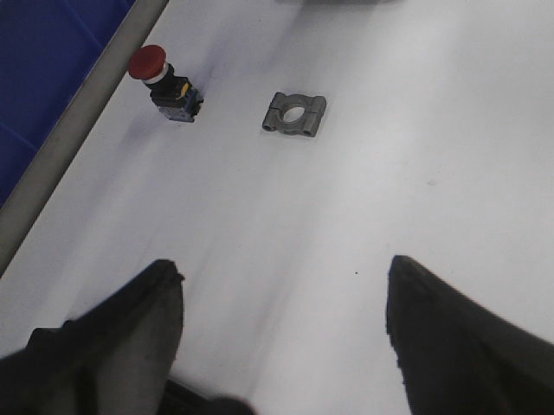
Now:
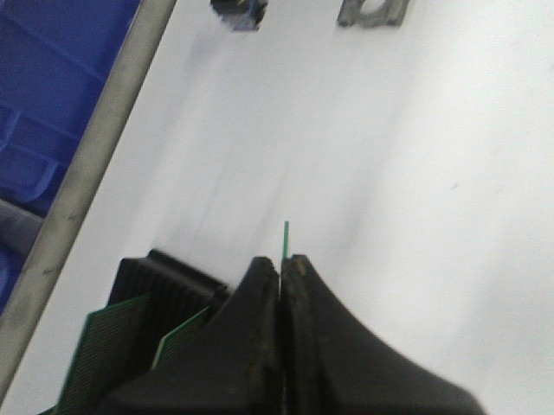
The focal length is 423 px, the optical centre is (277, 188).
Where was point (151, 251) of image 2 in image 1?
[67, 321]
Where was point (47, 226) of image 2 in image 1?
out of view
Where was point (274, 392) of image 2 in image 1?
out of view
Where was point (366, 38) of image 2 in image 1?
[285, 142]
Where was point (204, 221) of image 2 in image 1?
hidden
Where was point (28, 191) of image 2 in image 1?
out of view
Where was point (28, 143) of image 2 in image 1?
out of view
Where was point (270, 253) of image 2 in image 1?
[188, 328]
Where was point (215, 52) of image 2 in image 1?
[152, 135]
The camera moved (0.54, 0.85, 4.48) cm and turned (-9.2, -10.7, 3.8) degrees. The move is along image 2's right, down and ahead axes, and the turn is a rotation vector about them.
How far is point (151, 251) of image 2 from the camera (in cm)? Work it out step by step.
In image 1: (67, 321)
Lens distortion: small
With the camera's turn undone = (67, 321) rotated by (9.2, 10.7, -3.8) degrees = (170, 253)
Disparity in x = 170 − 151 = 19 px
Pixels from centre = 170 − 277 = -107 px
Depth = (focal length × move right − pixels from centre × move ahead) ÷ disparity = (423 × 0.54 − (-107) × 4.48) ÷ 19 = (228.42 − (-479.36)) ÷ 19 = 707.78 ÷ 19 = 37.3 cm
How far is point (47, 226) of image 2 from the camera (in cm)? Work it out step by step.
In image 1: out of view, so can't triangulate
Depth ≈ 41.9 cm
